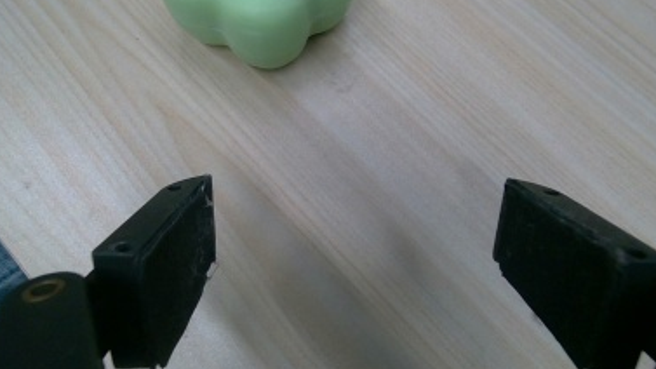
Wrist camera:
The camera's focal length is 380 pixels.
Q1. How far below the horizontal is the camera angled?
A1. 77°

